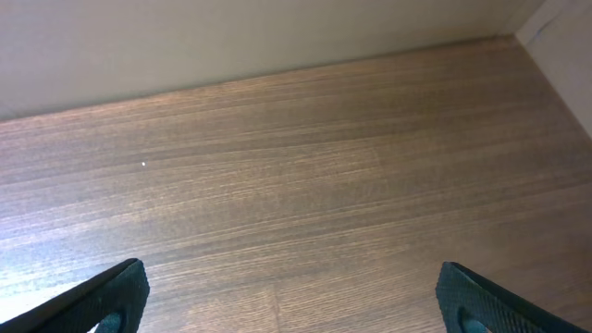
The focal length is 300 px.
the surface at [397, 19] vs the surface at [197, 231] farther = the surface at [397, 19]
the surface at [226, 295] depth from viewpoint = 32 centimetres
est. distance the surface at [197, 231] to the surface at [226, 295] = 8 centimetres
depth difference (the surface at [546, 162] farther than the surface at [162, 289]) = 9 centimetres
the surface at [548, 77] camera distance = 47 centimetres
the surface at [573, 69] depth estimate = 43 centimetres
